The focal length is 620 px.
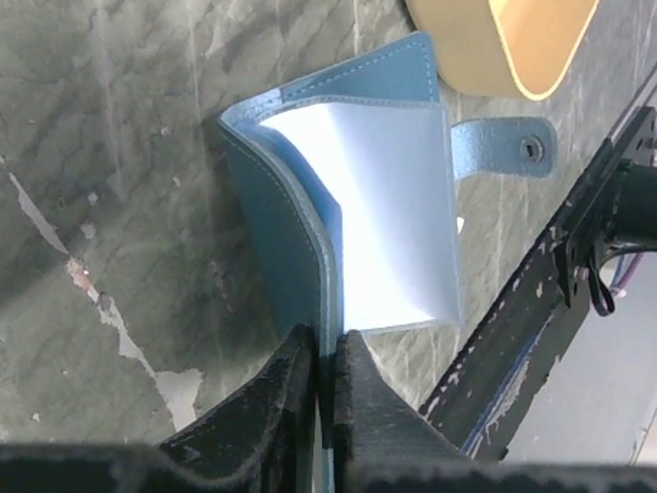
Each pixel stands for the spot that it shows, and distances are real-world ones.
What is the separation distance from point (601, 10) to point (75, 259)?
0.392 m

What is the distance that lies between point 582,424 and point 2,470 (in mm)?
625

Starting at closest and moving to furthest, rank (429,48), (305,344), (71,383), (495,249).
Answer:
(305,344), (71,383), (429,48), (495,249)

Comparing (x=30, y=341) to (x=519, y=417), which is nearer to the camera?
(x=30, y=341)

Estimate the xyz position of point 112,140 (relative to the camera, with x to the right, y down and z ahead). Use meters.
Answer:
(-0.058, -0.029, 0.172)

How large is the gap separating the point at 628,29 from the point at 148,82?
424 mm

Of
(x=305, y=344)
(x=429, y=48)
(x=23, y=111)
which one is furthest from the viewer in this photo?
(x=429, y=48)

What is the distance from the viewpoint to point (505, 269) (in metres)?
0.381

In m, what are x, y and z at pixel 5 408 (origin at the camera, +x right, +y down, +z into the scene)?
(-0.084, 0.042, 0.163)

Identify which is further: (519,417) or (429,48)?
(519,417)

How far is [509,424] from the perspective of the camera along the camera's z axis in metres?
0.424

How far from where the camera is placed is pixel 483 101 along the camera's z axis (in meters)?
0.319

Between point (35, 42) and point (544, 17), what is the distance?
23.8 cm

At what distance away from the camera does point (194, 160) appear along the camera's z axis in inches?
7.60

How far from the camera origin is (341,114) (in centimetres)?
17.6

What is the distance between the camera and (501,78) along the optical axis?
0.834ft

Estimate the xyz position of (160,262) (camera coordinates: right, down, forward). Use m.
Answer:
(-0.051, 0.005, 0.190)

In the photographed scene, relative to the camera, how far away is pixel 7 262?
15.7 cm

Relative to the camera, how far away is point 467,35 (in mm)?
244

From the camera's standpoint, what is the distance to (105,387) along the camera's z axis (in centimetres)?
18.4

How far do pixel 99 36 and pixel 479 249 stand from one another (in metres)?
0.241

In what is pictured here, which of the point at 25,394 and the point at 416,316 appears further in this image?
the point at 416,316
